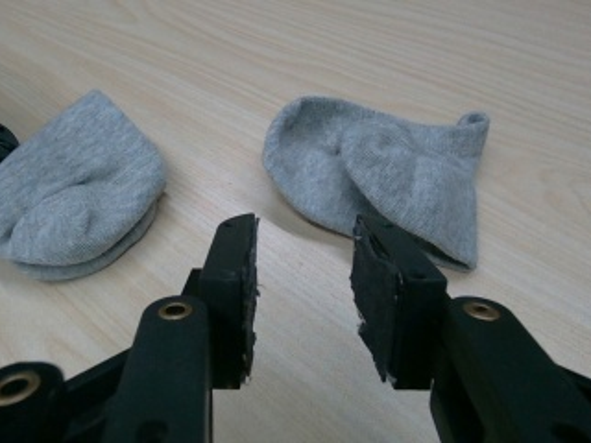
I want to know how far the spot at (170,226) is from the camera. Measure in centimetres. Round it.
18 centimetres

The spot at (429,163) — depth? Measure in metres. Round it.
0.16 metres

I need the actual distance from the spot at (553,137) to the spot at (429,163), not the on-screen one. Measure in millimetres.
95 millimetres

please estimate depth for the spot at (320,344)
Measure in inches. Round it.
6 inches

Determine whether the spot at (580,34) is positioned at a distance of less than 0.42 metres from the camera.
yes

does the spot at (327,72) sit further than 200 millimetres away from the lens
yes

